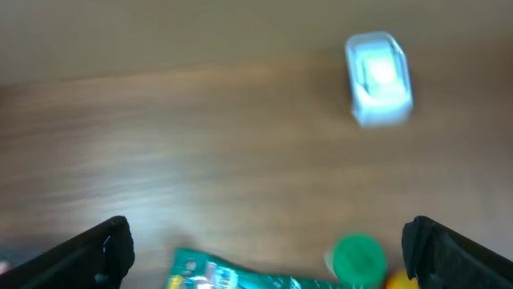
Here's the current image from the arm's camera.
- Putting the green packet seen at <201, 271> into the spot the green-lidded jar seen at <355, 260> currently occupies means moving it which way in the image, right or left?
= right
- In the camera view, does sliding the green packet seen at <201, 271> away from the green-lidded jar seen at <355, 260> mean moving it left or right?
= left
